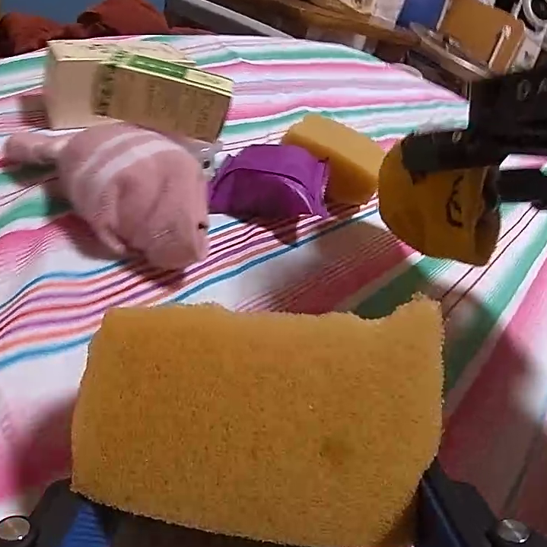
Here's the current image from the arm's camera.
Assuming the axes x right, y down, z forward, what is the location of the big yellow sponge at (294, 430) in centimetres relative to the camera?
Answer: 0.6, 2.2, 8.5
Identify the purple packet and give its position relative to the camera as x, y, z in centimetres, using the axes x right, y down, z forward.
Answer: 0.2, -6.7, 23.1
